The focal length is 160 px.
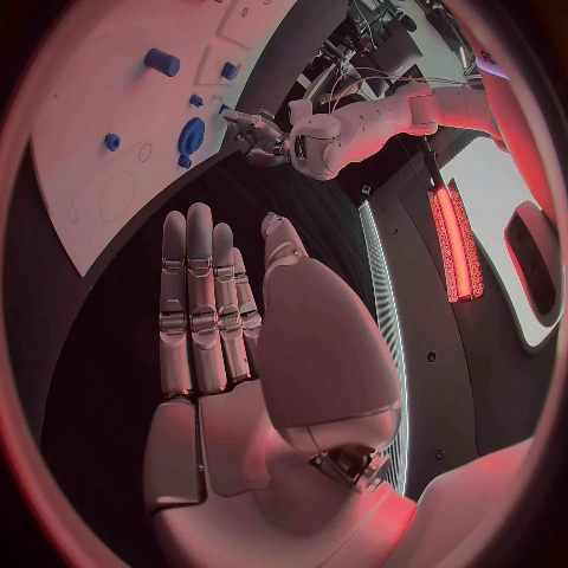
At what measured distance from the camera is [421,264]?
122.6cm

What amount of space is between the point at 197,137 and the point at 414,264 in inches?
74.83

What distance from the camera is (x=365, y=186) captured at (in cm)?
241.5

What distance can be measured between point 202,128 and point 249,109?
228 mm

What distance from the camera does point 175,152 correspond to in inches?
8.20

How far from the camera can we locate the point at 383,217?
204.6 cm

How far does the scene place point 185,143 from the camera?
20.5cm

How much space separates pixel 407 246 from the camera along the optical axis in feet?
4.820

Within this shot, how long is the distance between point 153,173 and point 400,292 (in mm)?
1863

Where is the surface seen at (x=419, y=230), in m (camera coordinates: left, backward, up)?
(-1.607, -1.376, 0.494)

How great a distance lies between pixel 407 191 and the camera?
5.716 feet

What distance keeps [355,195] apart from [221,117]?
285.7 cm

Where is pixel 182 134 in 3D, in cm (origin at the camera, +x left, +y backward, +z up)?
(16.1, -19.1, 19.9)

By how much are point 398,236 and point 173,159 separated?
2.248 metres

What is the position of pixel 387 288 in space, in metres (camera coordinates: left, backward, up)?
(-1.188, -1.521, -0.038)

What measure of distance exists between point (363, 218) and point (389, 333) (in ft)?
6.050

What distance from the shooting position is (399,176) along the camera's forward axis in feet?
6.640

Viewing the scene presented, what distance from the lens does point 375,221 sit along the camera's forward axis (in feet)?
7.167

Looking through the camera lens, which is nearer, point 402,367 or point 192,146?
point 192,146
